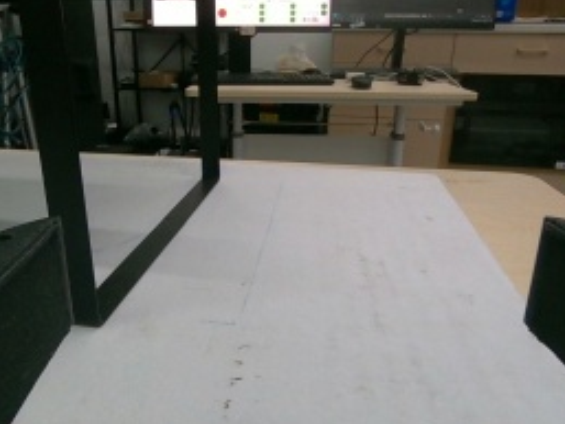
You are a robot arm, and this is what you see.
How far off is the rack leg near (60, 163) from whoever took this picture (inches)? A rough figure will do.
7 in

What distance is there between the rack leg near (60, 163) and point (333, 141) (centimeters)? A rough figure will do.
153 cm

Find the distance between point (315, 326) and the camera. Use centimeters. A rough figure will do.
20 cm

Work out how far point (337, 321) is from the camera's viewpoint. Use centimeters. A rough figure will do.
21 cm

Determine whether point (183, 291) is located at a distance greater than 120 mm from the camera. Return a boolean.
True

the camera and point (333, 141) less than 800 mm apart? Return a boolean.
False

